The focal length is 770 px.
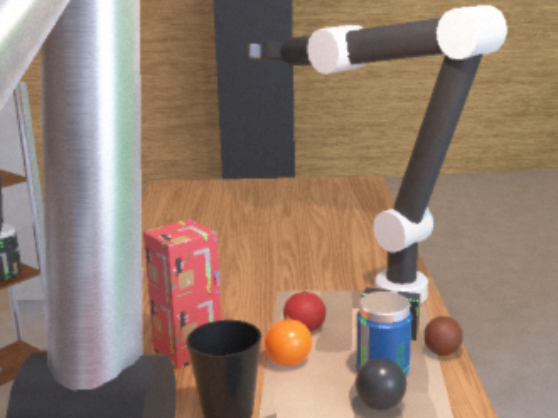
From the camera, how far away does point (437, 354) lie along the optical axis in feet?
3.592

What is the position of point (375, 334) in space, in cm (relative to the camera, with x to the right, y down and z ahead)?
(12.9, 16.7, 101.1)

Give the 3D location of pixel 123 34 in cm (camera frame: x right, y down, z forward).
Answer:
(-12.3, -14.0, 63.6)

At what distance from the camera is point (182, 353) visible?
42.92 inches

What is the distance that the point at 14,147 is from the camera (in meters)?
2.495

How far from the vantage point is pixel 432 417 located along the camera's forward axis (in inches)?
37.86

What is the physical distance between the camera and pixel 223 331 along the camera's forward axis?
998mm

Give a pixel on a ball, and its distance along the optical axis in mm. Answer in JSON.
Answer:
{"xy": [442, 336], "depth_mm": 1070}

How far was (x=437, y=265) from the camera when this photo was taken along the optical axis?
2.848m

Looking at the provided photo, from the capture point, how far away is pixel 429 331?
42.68 inches

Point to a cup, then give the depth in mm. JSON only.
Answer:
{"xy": [225, 375], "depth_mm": 924}

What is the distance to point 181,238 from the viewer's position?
1.052m
